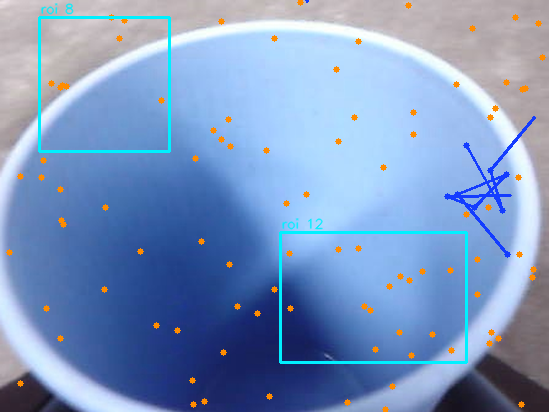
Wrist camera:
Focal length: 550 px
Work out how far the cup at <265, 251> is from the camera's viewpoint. 141 mm
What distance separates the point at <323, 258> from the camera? 139 mm
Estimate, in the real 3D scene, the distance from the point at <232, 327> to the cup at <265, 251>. 29 mm
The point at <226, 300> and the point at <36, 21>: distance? 286 mm
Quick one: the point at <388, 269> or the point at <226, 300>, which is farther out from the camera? the point at <226, 300>
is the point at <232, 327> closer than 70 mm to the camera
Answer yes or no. no
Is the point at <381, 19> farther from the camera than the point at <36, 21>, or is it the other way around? the point at <36, 21>
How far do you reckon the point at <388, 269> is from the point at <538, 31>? 205 mm
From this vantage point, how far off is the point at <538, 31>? 272 mm
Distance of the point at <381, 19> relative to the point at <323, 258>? 201 mm
